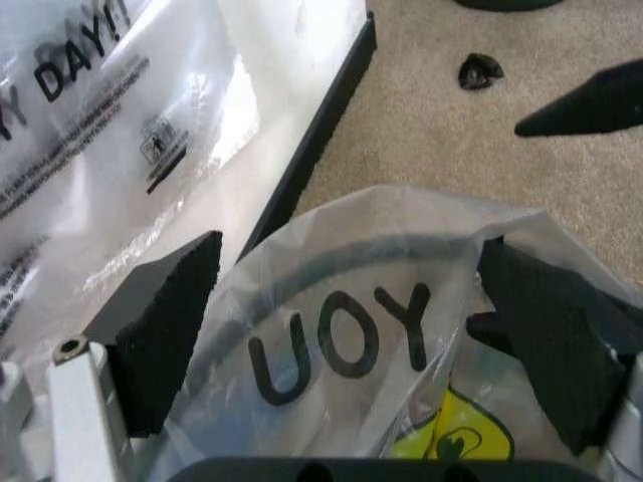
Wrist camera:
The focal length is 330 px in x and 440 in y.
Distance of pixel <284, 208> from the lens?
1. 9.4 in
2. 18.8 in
2
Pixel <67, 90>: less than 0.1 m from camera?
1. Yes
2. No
2
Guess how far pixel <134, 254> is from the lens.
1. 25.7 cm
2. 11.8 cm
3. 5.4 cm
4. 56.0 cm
1
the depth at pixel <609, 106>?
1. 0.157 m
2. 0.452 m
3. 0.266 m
1
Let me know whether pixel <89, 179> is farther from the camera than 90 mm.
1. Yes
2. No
1
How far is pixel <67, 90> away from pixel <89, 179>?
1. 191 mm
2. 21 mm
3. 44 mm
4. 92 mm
3
